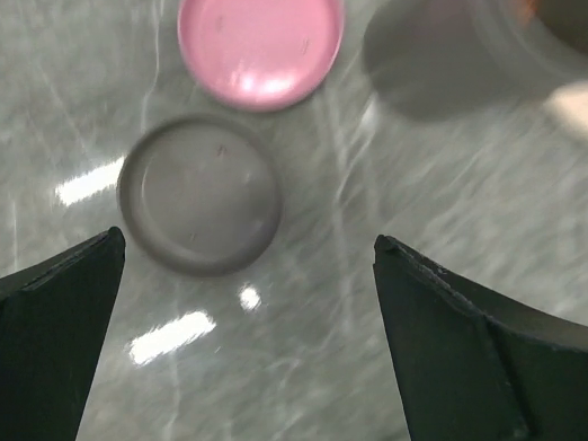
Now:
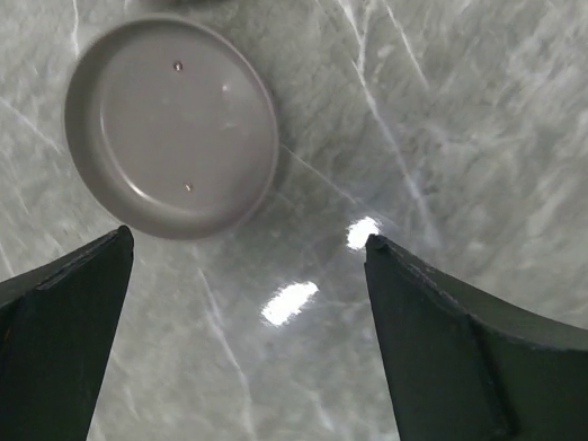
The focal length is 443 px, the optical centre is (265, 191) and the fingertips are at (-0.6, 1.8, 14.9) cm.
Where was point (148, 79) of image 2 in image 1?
[194, 149]
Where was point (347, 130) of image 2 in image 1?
[316, 233]
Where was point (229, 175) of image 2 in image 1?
[225, 236]
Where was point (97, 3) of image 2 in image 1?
[172, 81]
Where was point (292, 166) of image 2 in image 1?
[271, 244]
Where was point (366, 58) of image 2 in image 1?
[344, 189]
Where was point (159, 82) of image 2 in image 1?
[203, 156]
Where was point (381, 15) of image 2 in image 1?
[362, 165]
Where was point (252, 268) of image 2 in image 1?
[216, 311]
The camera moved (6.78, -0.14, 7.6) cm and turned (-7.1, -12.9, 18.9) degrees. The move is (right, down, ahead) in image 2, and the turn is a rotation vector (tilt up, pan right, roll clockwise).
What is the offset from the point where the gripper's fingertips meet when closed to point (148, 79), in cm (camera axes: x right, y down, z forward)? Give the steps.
Match in image 1: (194, 149)
Lens distortion: small
Without the rotation = (194, 149) rotated by (7.1, 12.9, -18.9) degrees = (274, 104)
Disparity in x = 274 - 148 = 126 px
Pixels from centre = 274 - 265 = 9 px
Depth = (focal length * move right - pixels from centre * move ahead) / disparity = (443 * 6.78 - 9 * 7.6) / 126 = (3003.54 - 68.4) / 126 = 2935.14 / 126 = 23.3 cm
Right of the camera = (x - centre x) * depth / focal length = (148 - 265) * 23.3 / 443 = -6.2 cm
Down from the camera = (y - centre y) * depth / focal length = (79 - 191) * 23.3 / 443 = -5.9 cm
From the fingertips = (right, down, depth) - fingertips = (-6.2, -5.9, 23.3) - (-0.6, 1.8, 14.9) = (-5.6, -7.7, 8.4) cm
Is that point where the fingertips would close? no
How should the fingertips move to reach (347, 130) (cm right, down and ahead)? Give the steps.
Match in image 1: (316, 233)
Lens distortion: small
Without the rotation = (316, 233) rotated by (7.1, 12.9, -18.9) degrees = (422, 143)
Disparity in x = 422 - 347 = 75 px
Pixels from centre = 422 - 265 = 157 px
Depth = (focal length * move right - pixels from centre * move ahead) / disparity = (443 * 6.78 - 157 * 7.6) / 75 = (3003.54 - 1193.2) / 75 = 1810.34 / 75 = 24.1 cm
Right of the camera = (x - centre x) * depth / focal length = (347 - 265) * 24.1 / 443 = 4.5 cm
Down from the camera = (y - centre y) * depth / focal length = (130 - 191) * 24.1 / 443 = -3.3 cm
From the fingertips = (right, down, depth) - fingertips = (4.5, -3.3, 24.1) - (-0.6, 1.8, 14.9) = (5.1, -5.1, 9.2) cm
Is that point where the fingertips would close? no
